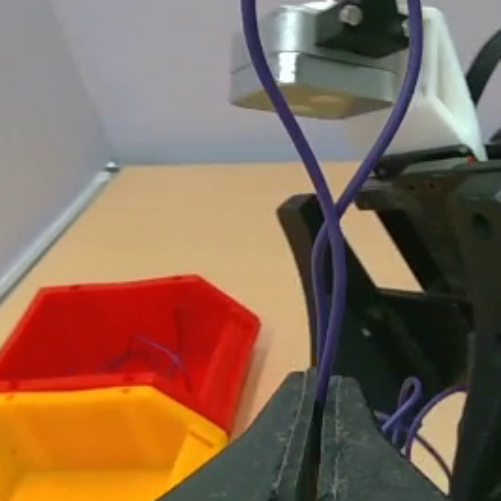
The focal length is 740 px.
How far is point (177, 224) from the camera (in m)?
0.793
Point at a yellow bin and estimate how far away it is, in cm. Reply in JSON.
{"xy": [81, 455], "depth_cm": 53.0}
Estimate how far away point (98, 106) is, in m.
0.911
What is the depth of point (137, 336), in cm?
61.0
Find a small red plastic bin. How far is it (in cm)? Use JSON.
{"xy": [169, 334], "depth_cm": 60.6}
